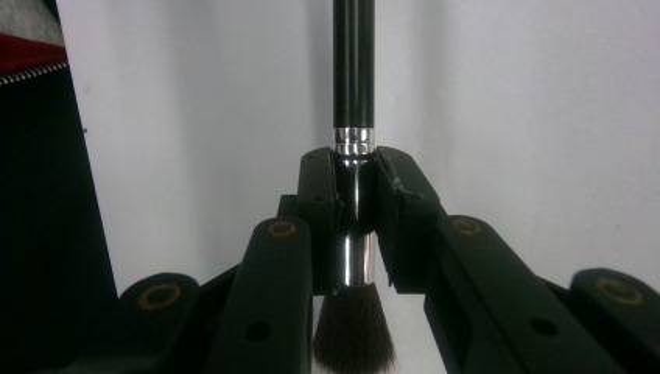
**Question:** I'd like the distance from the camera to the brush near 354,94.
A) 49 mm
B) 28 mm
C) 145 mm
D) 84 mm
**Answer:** D)

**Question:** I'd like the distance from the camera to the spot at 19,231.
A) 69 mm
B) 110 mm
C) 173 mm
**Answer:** C)

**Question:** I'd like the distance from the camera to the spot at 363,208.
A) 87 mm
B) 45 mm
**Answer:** A)

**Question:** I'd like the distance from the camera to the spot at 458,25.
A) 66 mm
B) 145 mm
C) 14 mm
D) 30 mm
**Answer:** B)

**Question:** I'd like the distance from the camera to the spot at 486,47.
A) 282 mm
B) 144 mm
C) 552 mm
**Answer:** B)

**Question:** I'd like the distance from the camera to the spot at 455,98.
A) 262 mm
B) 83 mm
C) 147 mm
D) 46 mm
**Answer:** C)

